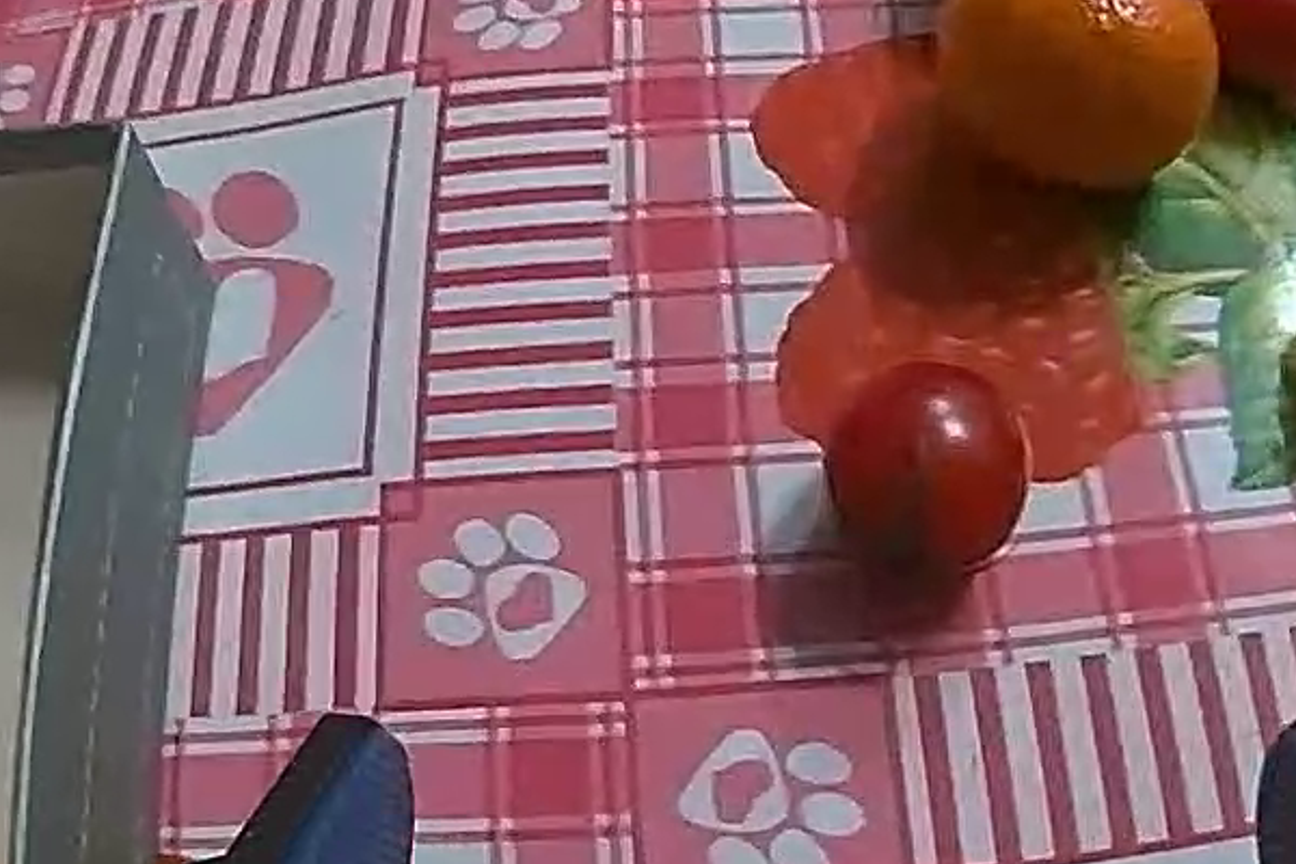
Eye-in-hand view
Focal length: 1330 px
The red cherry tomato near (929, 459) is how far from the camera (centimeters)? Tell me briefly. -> The red cherry tomato near (929, 459) has a depth from the camera of 14 centimetres.
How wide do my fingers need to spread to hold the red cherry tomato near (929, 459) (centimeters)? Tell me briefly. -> The breadth of the red cherry tomato near (929, 459) is about 2 centimetres.
